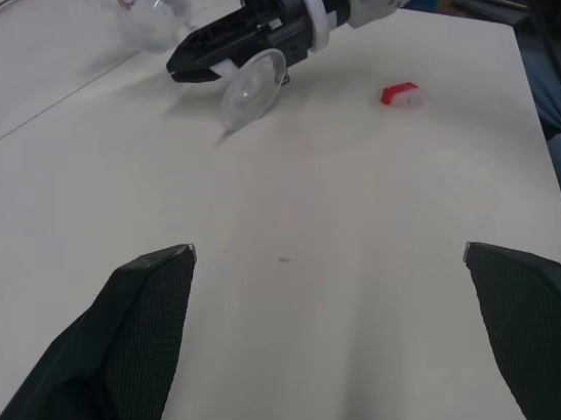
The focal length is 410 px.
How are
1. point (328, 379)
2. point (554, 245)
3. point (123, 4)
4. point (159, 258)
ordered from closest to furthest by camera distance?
point (159, 258) < point (328, 379) < point (554, 245) < point (123, 4)

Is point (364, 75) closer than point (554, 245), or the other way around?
point (554, 245)

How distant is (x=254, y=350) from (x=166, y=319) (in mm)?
105

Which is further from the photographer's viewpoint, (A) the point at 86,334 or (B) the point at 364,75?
(B) the point at 364,75

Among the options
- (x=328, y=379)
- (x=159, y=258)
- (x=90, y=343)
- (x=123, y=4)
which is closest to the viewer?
(x=90, y=343)

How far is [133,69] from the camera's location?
39.2cm

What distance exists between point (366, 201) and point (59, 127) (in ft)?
0.767

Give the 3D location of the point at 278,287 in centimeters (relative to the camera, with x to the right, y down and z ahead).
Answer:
(-0.1, 4.0, 20.6)

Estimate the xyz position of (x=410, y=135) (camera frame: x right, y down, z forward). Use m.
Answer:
(0.105, -0.060, 0.324)

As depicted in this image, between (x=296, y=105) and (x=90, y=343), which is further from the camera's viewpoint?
(x=296, y=105)

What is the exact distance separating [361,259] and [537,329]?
0.503 feet

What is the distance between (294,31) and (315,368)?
0.799 ft

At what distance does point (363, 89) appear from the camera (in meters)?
0.378

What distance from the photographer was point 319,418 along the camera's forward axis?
15.9 centimetres

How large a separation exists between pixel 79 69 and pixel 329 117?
242 millimetres

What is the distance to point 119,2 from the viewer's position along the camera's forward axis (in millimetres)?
345

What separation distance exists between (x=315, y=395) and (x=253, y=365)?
2.9 cm

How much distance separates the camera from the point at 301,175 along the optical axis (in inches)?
10.95

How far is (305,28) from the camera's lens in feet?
1.010

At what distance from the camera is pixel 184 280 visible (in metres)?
0.096

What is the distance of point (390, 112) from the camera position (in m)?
0.351

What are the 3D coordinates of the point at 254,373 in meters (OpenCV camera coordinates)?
(-0.011, 0.069, 0.170)

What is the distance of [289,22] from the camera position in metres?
0.304
